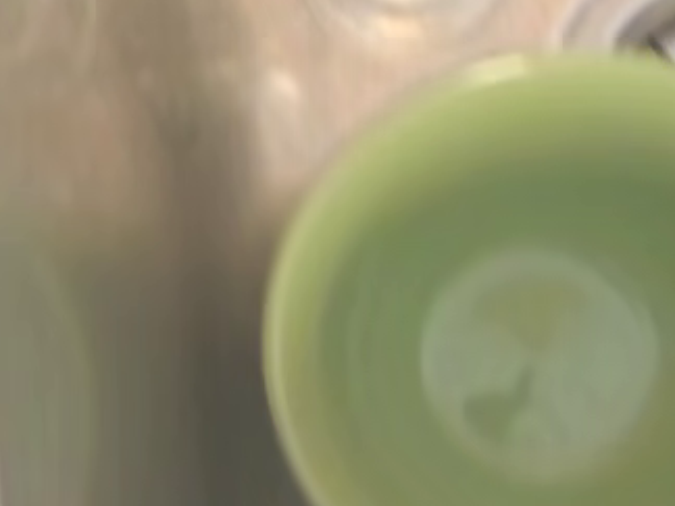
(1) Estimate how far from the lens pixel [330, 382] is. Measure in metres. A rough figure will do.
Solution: It's roughly 0.32 m from the lens.
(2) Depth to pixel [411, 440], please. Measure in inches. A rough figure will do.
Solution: Around 14 in.
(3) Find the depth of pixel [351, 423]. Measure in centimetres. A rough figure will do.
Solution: I'd estimate 32 cm.
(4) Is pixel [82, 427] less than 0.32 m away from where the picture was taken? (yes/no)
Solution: yes
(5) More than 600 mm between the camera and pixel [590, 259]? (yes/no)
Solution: no
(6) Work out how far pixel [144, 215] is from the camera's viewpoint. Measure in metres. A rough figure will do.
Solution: I'd say 0.32 m.
